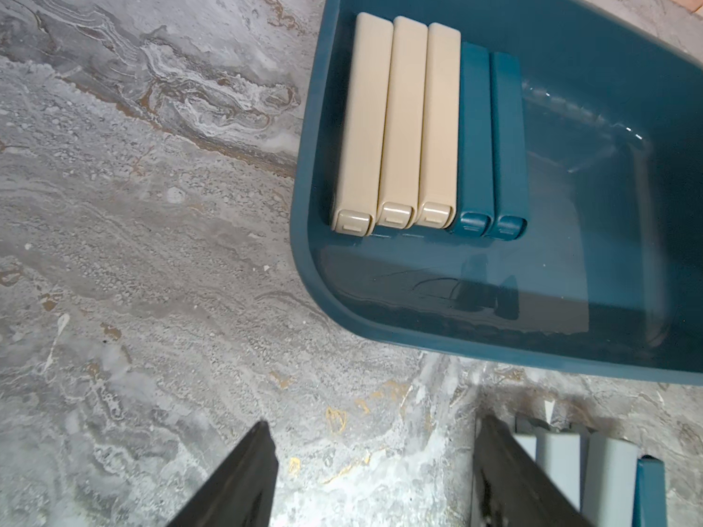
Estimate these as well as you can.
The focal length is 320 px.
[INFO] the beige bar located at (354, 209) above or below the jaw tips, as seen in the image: above
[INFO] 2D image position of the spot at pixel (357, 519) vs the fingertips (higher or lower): lower
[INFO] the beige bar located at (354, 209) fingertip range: 125 millimeters
